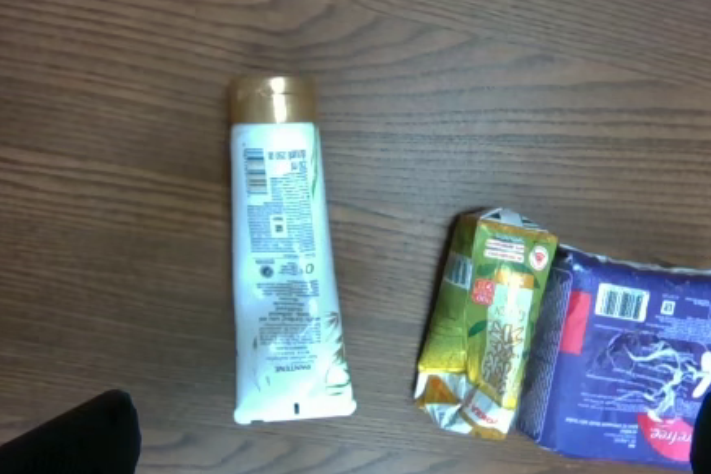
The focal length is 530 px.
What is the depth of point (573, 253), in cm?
32.6
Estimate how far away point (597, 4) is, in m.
0.354
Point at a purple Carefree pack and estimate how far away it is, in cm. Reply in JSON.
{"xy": [640, 324], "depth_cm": 31.6}
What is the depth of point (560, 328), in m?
0.317
